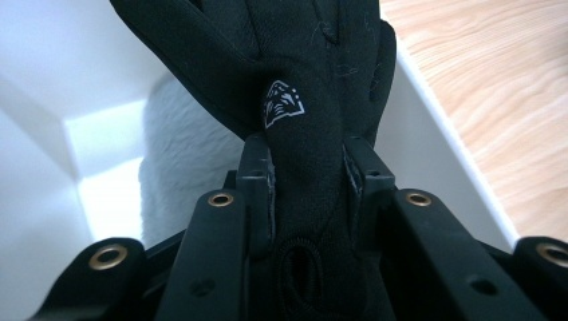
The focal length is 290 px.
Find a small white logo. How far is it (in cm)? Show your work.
Position in the image: (283, 103)
Edges: (264, 107), (298, 93)
Apparent size = √((298 − 264)² + (107 − 93)²) = 37 px
True size ≈ 1.2 cm
Depth = focal length × true size / apparent size = 290 × 1.2 / 37 = 9.4 cm
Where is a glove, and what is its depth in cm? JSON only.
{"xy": [283, 63], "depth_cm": 10.3}
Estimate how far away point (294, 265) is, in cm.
8.8
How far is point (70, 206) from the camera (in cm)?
21.6
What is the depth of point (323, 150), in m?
0.093
